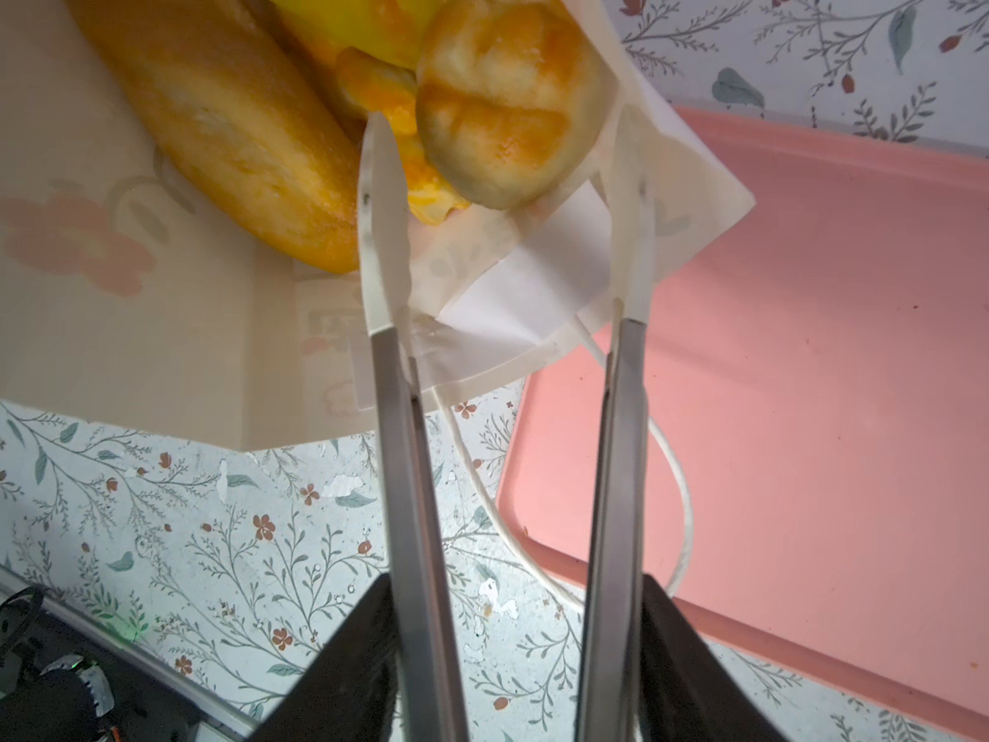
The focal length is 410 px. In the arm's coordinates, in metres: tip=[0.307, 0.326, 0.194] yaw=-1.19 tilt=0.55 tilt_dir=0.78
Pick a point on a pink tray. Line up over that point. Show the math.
Pink tray: pixel (881, 372)
Going straight down, the gripper lands at: (575, 456)
Gap right in the picture ~ 0.168 m
Gap up in the picture ~ 0.049 m
Picture right, in the arm's axes = (cos(yaw), sin(yaw)) = (cos(-1.19), sin(-1.19)) = (0.372, -0.928)
Picture up, in the arm's axes = (-sin(yaw), cos(yaw)) = (0.928, 0.372)
Move = gap right * picture right + gap up * picture up = 0.168 * (0.372, -0.928) + 0.049 * (0.928, 0.372) = (0.108, -0.138) m
Target = tip + move = (0.307, 0.326) + (0.108, -0.138) = (0.415, 0.188) m
Distance to move = sqrt(0.108**2 + (-0.138)**2) = 0.175 m
Already lined up (within 0.02 m)? 0.175 >= 0.02, so no
